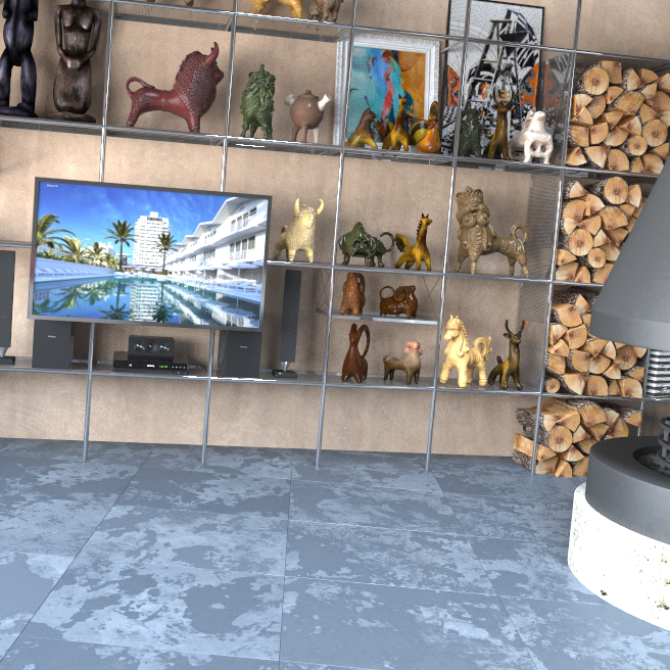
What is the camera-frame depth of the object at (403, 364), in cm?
459.2
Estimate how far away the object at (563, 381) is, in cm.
473.8
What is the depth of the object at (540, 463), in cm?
477.7
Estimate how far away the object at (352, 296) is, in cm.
455.3
